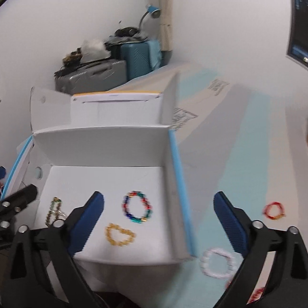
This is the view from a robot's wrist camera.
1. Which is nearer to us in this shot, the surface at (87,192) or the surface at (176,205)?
the surface at (176,205)
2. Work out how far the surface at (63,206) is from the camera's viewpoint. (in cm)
27.1cm
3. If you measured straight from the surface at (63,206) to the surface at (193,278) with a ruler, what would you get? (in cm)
30.8cm
